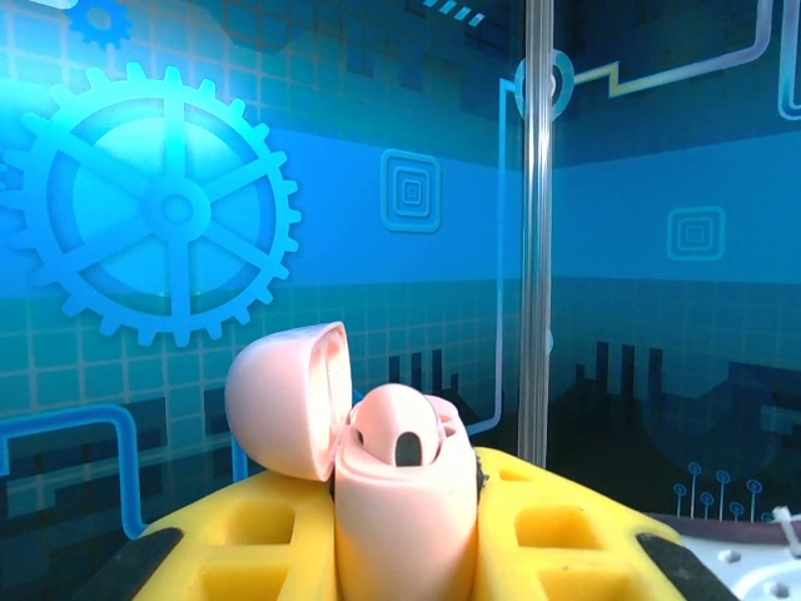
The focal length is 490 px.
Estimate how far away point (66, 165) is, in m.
0.448
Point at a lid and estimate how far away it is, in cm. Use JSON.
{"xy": [288, 385], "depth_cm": 7.0}
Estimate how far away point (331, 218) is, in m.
0.634
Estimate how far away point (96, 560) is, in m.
0.478
